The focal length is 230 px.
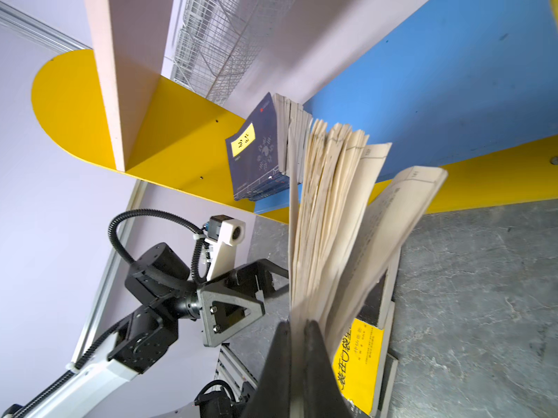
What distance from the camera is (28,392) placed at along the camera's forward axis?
60.8 centimetres

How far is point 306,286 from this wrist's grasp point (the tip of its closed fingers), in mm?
19

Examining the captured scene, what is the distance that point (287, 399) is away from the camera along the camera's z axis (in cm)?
6.4

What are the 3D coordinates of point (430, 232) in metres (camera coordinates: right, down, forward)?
(0.224, 0.032, 0.331)

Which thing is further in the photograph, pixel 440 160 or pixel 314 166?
pixel 440 160

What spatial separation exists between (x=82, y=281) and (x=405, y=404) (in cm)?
78.5

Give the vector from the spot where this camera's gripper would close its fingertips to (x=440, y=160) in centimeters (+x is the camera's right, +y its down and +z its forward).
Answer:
(14.3, -9.0, 10.9)

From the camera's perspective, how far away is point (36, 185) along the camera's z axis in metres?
0.652

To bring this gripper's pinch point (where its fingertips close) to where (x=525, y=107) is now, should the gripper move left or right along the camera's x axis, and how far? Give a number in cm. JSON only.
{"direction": "right", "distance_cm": 17.7}

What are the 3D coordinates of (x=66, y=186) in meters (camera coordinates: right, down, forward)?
(-0.572, -0.060, 0.679)

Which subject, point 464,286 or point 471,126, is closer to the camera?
point 471,126

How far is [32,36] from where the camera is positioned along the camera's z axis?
657 mm

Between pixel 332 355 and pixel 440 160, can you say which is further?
pixel 440 160

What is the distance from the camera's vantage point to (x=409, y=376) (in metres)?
0.312

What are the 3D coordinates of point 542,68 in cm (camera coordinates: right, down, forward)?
(19.2, -9.6, 15.4)

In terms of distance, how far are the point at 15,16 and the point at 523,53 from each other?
1024mm

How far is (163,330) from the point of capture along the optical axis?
358mm

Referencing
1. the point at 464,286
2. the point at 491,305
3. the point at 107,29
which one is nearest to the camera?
the point at 107,29

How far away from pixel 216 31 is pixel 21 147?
57.3cm

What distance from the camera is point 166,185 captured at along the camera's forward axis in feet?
1.499

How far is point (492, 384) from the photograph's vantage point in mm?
240

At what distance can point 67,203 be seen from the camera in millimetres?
678

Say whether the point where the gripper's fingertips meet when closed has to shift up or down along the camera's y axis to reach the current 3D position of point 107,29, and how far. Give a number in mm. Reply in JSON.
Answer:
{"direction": "up", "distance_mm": 151}

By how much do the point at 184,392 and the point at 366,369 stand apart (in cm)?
69.8

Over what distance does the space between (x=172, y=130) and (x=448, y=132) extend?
1.514 feet

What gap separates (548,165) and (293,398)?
346 millimetres

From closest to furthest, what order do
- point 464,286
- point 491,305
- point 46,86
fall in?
1. point 491,305
2. point 464,286
3. point 46,86
